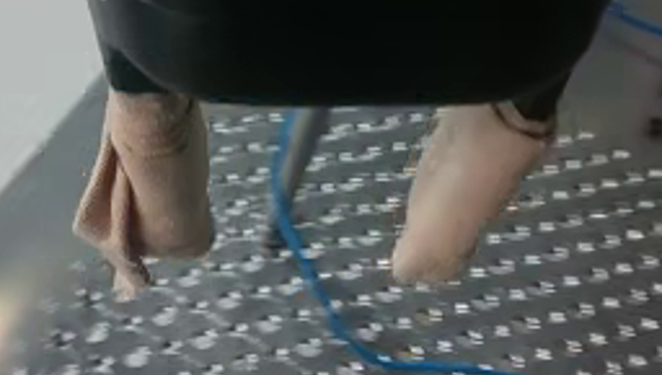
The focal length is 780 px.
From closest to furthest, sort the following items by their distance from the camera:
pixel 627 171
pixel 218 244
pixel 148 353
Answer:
pixel 148 353
pixel 218 244
pixel 627 171

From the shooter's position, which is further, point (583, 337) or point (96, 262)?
point (583, 337)

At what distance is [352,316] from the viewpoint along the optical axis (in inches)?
13.69

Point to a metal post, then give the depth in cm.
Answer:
(298,148), 28.3 cm

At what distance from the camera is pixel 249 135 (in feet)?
1.238

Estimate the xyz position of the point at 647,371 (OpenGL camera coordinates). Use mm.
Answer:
(141, -82, -365)

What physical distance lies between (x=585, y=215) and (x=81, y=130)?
246 millimetres

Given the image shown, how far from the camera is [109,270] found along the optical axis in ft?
1.096

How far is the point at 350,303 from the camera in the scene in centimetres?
35.0

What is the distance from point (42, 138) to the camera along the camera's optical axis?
355mm

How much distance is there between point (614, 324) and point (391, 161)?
4.94 inches

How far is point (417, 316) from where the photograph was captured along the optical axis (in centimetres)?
35.5

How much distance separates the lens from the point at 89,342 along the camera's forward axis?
31.9cm

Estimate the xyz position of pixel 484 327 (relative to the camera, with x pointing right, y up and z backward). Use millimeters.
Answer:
(68, -62, -358)

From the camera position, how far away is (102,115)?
36.4cm

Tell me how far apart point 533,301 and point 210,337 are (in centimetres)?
14.9

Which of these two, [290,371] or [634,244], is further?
[634,244]

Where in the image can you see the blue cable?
(329, 309)

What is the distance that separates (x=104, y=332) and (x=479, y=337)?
0.164 metres
